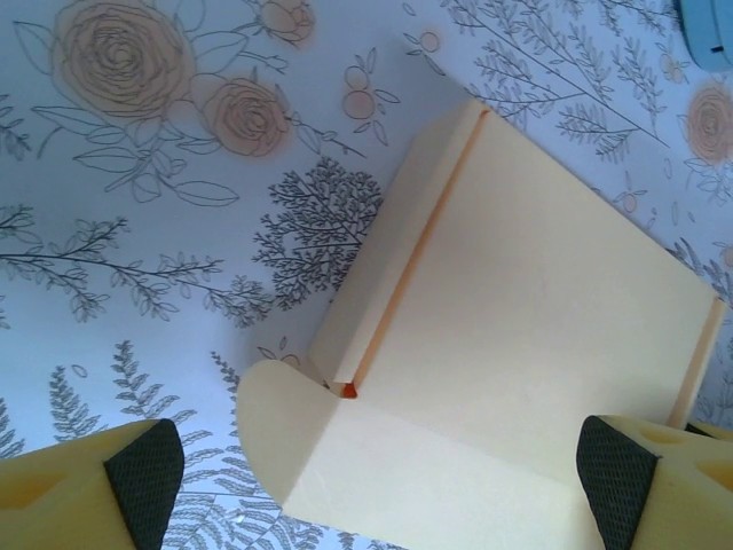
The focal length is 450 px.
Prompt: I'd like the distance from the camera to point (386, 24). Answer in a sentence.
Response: I'd estimate 17.4 centimetres.

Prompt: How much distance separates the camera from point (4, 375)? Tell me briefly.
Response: Roughly 13.5 centimetres from the viewpoint.

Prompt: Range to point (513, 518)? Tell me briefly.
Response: 16.0 centimetres or so.

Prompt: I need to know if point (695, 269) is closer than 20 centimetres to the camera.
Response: nope

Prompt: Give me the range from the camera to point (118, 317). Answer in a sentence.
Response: I'd estimate 14.6 centimetres.

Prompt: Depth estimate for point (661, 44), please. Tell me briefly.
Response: About 23.1 centimetres.

